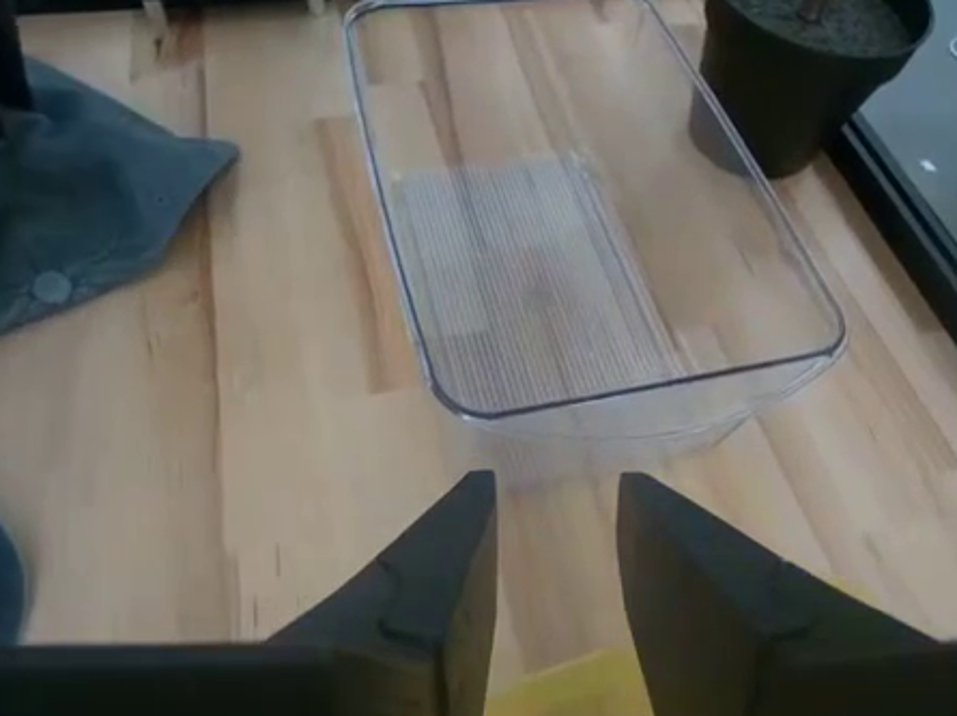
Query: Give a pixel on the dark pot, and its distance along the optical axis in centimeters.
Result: 805,59, 35.4 cm
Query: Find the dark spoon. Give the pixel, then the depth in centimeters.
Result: I can't see the dark spoon here.
